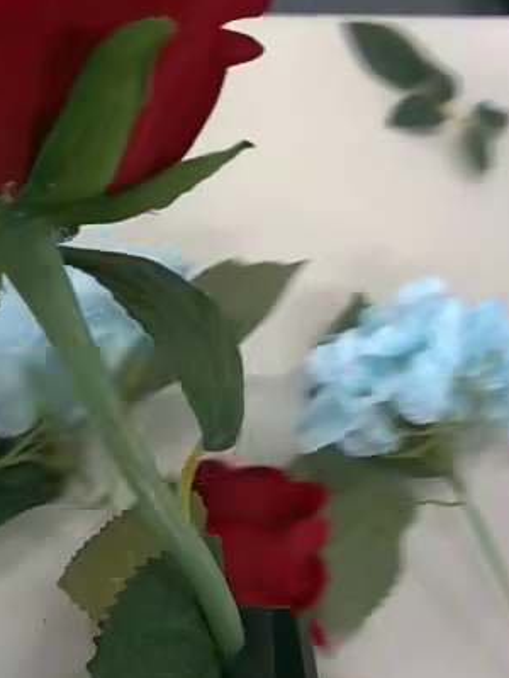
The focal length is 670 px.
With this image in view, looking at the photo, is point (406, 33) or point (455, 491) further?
point (406, 33)

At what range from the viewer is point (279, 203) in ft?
1.379

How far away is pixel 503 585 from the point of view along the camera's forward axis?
393 mm

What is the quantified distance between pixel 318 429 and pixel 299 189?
0.167 meters

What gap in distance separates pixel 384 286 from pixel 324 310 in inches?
2.03

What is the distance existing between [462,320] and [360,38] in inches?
11.29

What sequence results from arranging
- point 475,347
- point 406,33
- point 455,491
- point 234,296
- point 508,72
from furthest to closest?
point 508,72 → point 406,33 → point 455,491 → point 475,347 → point 234,296

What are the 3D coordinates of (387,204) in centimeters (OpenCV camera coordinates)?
(9.2, -9.4, 46.0)

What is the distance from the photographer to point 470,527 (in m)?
0.397

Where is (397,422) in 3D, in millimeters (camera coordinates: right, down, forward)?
(73, 42, 348)

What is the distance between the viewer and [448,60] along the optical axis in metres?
0.549

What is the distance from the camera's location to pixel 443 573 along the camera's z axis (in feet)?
1.244

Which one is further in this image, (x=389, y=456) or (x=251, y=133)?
(x=251, y=133)

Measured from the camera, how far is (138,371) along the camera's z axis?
296 millimetres

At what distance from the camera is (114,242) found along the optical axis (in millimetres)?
363

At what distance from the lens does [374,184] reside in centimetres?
46.2

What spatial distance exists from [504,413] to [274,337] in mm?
142

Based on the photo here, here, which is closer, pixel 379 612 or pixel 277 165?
pixel 379 612

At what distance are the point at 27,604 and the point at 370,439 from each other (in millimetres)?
177

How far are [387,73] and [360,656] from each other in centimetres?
40.2

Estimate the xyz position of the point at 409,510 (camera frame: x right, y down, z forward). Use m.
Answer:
(0.087, 0.095, 0.382)

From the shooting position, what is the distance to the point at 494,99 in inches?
21.88

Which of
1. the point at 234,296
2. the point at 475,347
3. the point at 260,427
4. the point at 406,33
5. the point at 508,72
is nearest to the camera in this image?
the point at 234,296
